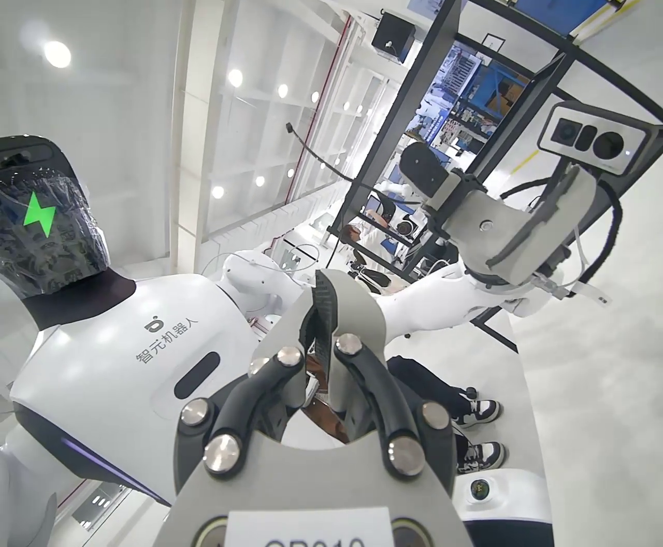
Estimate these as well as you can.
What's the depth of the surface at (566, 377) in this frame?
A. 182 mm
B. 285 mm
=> B
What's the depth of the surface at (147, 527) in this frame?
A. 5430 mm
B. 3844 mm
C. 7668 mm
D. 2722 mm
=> D
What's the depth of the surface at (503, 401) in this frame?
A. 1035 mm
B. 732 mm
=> A
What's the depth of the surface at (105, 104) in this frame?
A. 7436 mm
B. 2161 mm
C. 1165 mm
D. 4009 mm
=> B
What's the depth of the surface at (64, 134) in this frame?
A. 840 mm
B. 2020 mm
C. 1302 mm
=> B
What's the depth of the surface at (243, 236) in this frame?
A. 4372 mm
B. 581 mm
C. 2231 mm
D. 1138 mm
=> A
